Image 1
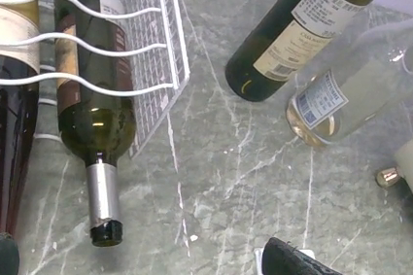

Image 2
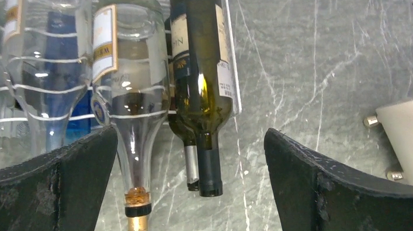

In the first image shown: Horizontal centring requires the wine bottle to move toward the left.
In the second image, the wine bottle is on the left.
